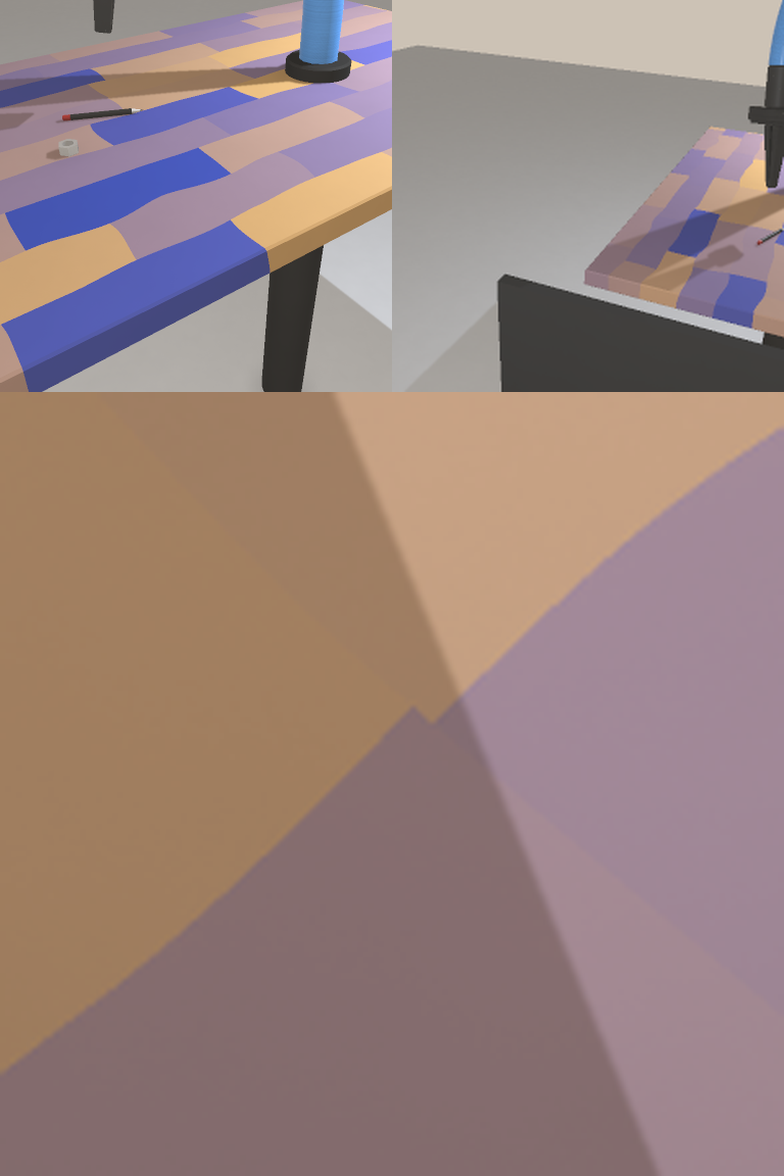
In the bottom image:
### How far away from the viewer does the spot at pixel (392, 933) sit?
19.1 cm.

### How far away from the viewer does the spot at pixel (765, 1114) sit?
20.3 cm.

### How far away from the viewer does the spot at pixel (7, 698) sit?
17.8 cm.

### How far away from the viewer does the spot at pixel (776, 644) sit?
17.6 cm.

